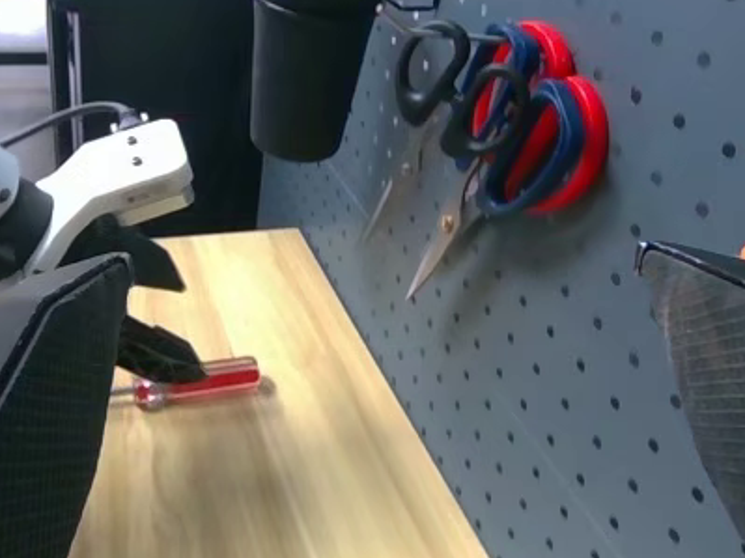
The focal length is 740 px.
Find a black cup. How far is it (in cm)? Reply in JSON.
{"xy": [310, 28], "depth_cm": 40.2}
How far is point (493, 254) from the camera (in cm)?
38.5
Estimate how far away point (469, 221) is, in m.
0.367
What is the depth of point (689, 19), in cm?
25.9
